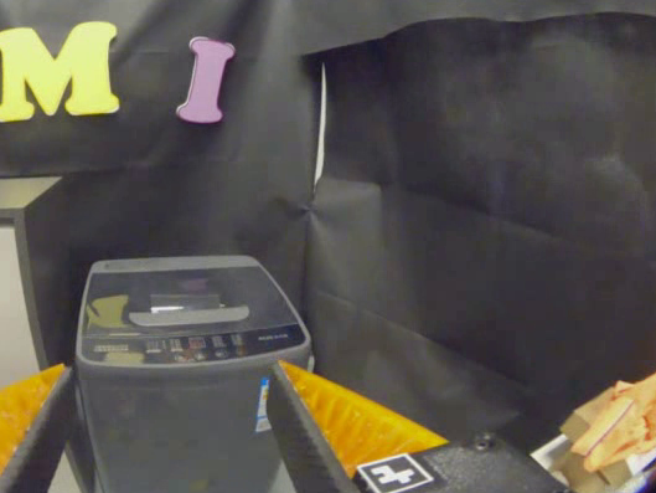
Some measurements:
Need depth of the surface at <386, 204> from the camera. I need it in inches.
42 in
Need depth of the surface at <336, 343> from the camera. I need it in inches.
47 in
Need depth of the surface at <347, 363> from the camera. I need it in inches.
46 in
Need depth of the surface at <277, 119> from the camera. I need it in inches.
46 in
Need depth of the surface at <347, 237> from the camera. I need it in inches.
46 in
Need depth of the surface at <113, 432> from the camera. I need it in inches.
20 in
